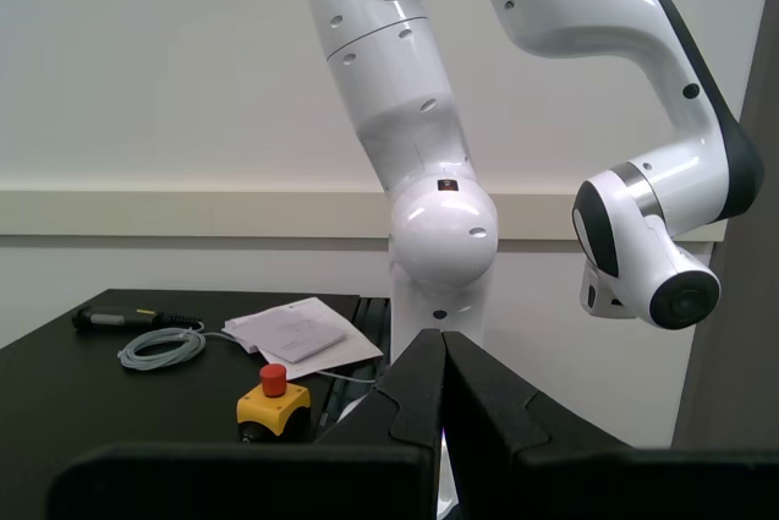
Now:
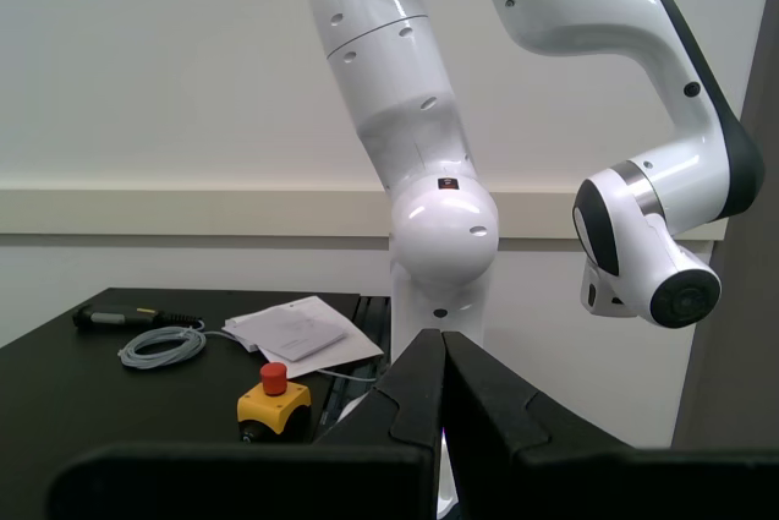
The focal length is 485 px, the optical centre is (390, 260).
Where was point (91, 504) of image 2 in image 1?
on the gripper
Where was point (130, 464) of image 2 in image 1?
on the gripper
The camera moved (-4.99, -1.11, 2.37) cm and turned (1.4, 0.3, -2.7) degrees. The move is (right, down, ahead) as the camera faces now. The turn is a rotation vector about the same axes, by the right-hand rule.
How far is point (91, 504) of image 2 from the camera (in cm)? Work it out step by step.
Same point in image 1: it moves with the camera, so can't triangulate
Estimated depth ≈ 3.9 cm
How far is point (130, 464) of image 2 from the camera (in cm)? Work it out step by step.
Same point in image 1: it moves with the camera, so can't triangulate
Estimated depth ≈ 3.9 cm
